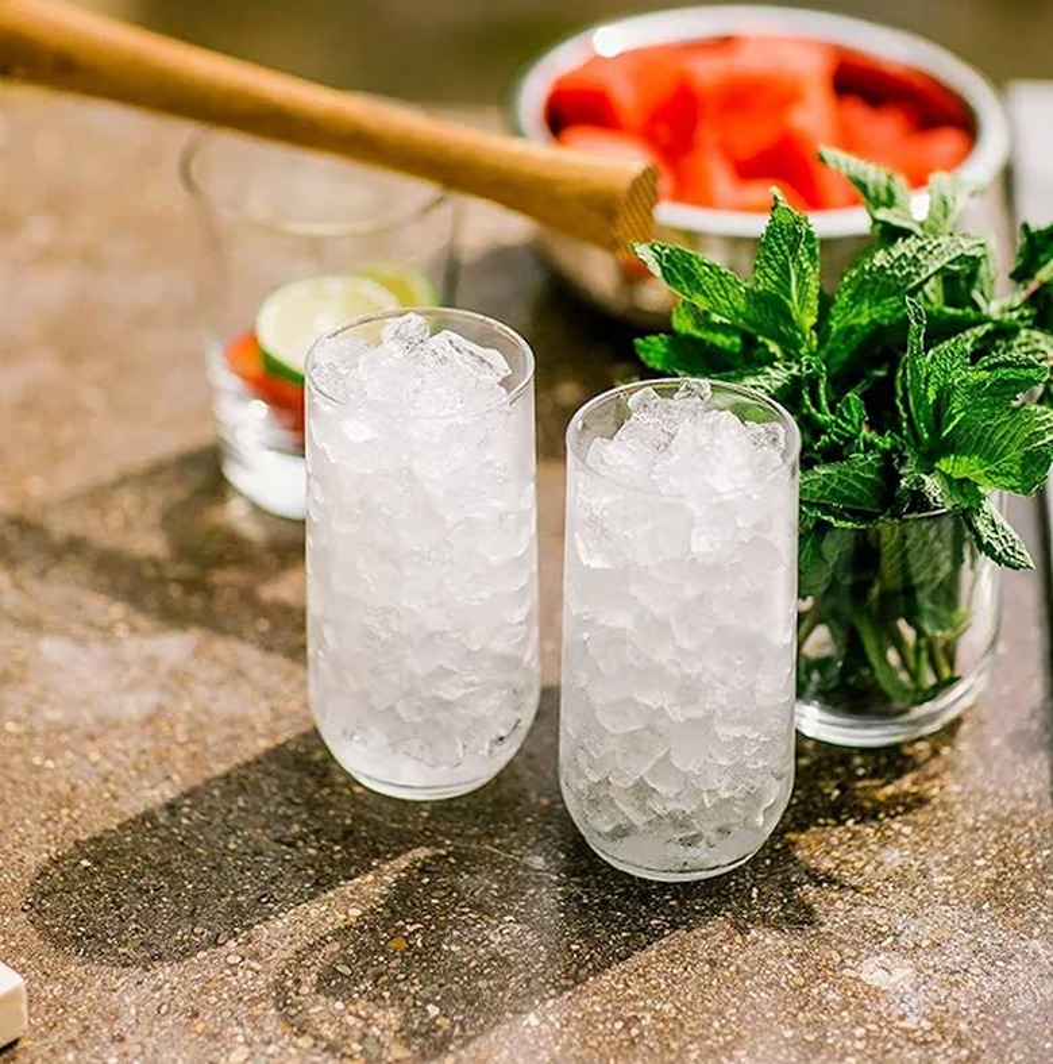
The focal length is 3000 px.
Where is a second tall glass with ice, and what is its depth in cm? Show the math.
Position in the image: (678, 624)
Edge pixels: (670, 879), (690, 381)
Span in the image = √((690 - 670)² + (879 - 381)²) = 498 px
Real span ≈ 14.2 cm
Distance from the camera = focal length · real span / span in the image = 3000 · 14.2 / 498 = 85.5 cm
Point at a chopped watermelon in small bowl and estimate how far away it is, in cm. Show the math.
Position in the image: (755, 128)
Edge pixels: (520, 133), (1006, 116)
Span in the image = √((1006 - 520)² + (133 - 116)²) = 486 px
Real span ≈ 18.8 cm
Distance from the camera = focal length · real span / span in the image = 3000 · 18.8 / 486 = 116.0 cm
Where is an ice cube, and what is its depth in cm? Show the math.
Position in the image: (469, 355)
Edge pixels: (431, 339), (510, 371)
Span in the image = √((510 - 431)² + (371 - 339)²) = 85 px
Real span ≈ 2.5 cm
Distance from the camera = focal length · real span / span in the image = 3000 · 2.5 / 85 = 88.2 cm
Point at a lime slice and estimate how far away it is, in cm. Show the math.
Position in the image: (313, 316)
Edge pixels: (259, 347), (377, 281)
Span in the image = √((377 - 259)² + (347 - 281)²) = 135 px
Real span ≈ 4.7 cm
Distance from the camera = focal length · real span / span in the image = 3000 · 4.7 / 135 = 104.4 cm
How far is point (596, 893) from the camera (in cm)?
89.8
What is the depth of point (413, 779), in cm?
92.2
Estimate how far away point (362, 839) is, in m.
0.918
